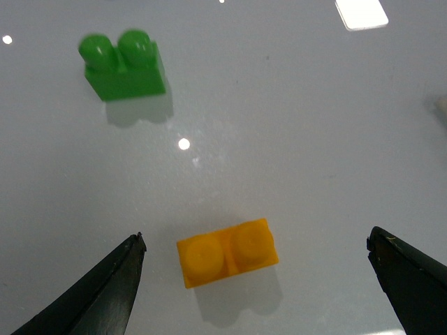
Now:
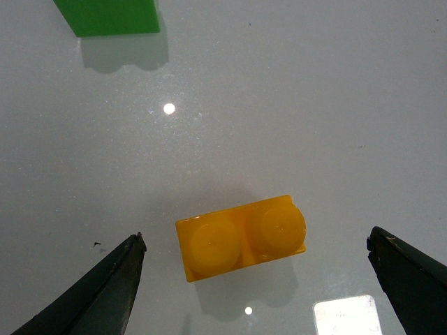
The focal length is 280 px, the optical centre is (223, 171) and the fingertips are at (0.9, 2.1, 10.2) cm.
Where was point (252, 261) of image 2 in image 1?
[236, 271]
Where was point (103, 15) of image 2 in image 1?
[122, 85]
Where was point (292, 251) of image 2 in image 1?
[263, 261]
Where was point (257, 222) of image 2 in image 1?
[235, 239]
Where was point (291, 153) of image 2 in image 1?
[273, 184]
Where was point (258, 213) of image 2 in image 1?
[237, 232]
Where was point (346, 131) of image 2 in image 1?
[319, 164]
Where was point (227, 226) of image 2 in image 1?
[213, 243]
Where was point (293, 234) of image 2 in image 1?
[262, 247]
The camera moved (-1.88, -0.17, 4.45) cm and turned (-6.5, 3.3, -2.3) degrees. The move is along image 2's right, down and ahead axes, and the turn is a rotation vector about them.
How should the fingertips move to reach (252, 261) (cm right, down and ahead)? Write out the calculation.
Same point in image 1: (236, 271)
Lens distortion: small
With the camera's turn undone = (236, 271) rotated by (6.5, -3.3, 2.3) degrees = (216, 236)
Disparity in x = 216 - 252 = -36 px
Pixels from centre = 216 - 223 = -7 px
Depth = (focal length × move right - pixels from centre × move ahead) / disparity = (280 × (-1.88) - (-7) × 4.45) / (-36) = (-526.4 - (-31.15)) / (-36) = -495.25 / (-36) = 13.8 cm
Right of the camera = (x - centre x) × depth / focal length = (252 - 223) × 13.8 / 280 = 1.4 cm
Down from the camera = (y - centre y) × depth / focal length = (261 - 171) × 13.8 / 280 = 4.4 cm
From the fingertips = (right, down, depth) - fingertips = (1.4, 4.4, 13.8) - (0.9, 2.1, 10.2) = (0.5, 2.3, 3.6) cm
Is that point where the fingertips would close? no
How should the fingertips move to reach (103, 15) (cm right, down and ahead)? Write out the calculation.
Same point in image 1: (122, 85)
Lens distortion: small
With the camera's turn undone = (122, 85) rotated by (6.5, -3.3, 2.3) degrees = (103, 42)
Disparity in y = 42 - 15 = 27 px
Pixels from centre = 42 - 171 = -129 px
Depth = (focal length × move down - pixels from centre × move ahead) / disparity = (280 × (-0.17) - (-129) × 4.45) / 27 = (-47.6 - (-574.05)) / 27 = 526.45 / 27 = 19.5 cm
Right of the camera ≈ -8.4 cm
Down from the camera ≈ -11.1 cm
From the fingertips = (right, down, depth) - fingertips = (-8.4, -11.1, 19.5) - (0.9, 2.1, 10.2) = (-9.3, -13.2, 9.3) cm
Is that point where the fingertips would close? no
